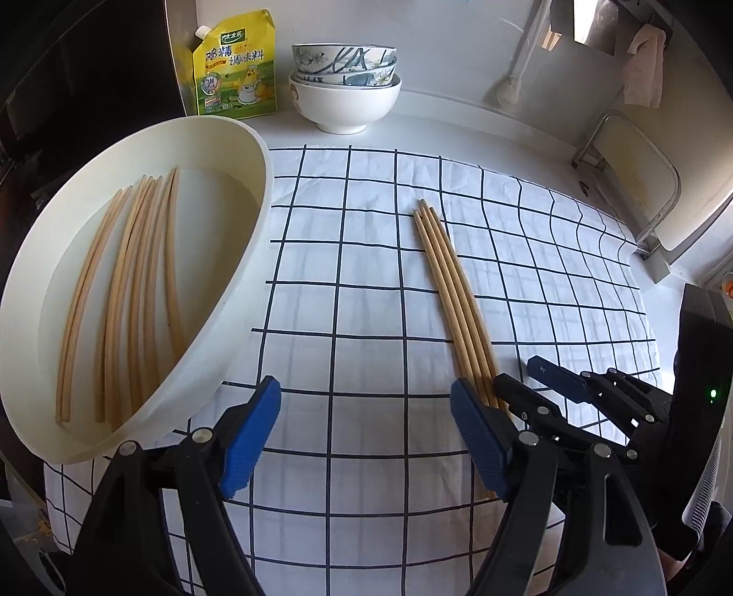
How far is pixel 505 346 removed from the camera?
0.20 metres

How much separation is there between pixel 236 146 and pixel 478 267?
0.23 m

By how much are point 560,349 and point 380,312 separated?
163 mm

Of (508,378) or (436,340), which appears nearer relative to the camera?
(508,378)

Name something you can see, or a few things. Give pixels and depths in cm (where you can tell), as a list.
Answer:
- checked cloth [367, 321]: 19.2 cm
- pouch [236, 64]
- counter [458, 119]: 35.6 cm
- basin [257, 257]: 12.2 cm

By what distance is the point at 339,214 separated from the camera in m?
0.23

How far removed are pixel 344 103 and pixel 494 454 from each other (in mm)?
315

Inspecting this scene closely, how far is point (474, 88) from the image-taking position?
0.31m

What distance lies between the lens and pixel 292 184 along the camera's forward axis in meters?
0.24

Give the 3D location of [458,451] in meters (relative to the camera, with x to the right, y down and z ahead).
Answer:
(0.060, 0.093, 0.158)

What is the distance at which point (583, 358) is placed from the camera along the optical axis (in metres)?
0.20

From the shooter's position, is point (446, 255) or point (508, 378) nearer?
point (508, 378)

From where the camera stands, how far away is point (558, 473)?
0.06 meters

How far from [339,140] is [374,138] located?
0.04m

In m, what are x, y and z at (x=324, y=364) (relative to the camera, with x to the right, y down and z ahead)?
(-0.026, 0.036, 0.176)

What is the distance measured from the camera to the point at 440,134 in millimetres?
337

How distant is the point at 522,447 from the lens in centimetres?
6.7

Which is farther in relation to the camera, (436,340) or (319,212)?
(319,212)
